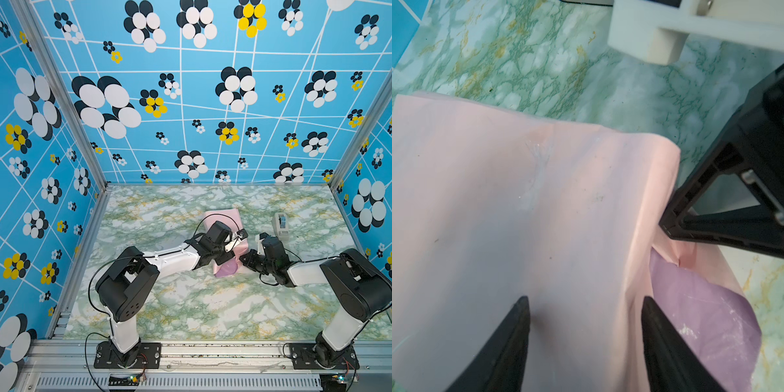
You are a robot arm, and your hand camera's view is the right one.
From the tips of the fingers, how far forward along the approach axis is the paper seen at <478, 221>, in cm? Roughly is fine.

Roughly 3 centimeters

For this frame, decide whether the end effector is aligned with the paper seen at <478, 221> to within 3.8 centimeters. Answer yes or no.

No

